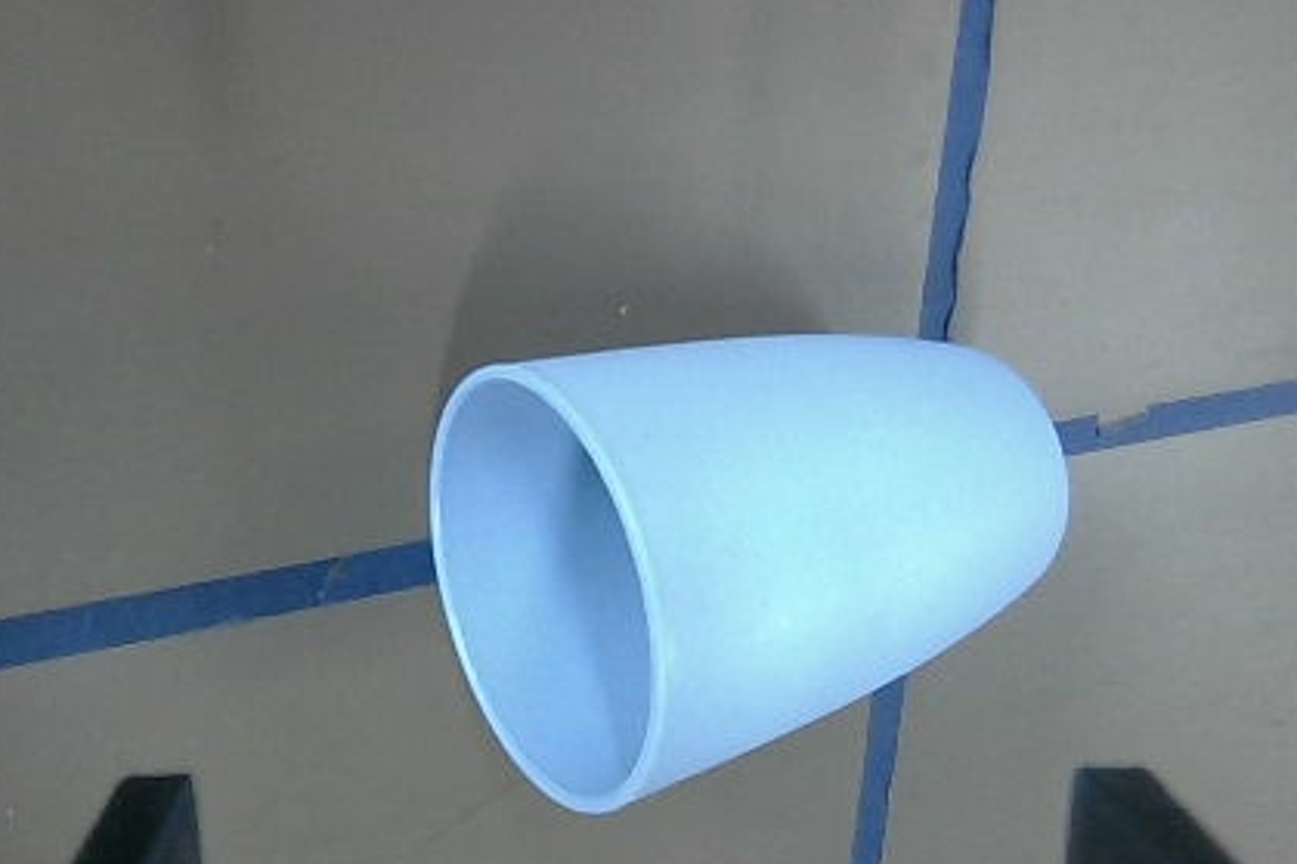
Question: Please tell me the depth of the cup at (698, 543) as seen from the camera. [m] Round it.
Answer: Close to 0.22 metres.

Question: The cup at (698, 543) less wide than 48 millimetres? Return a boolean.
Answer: False

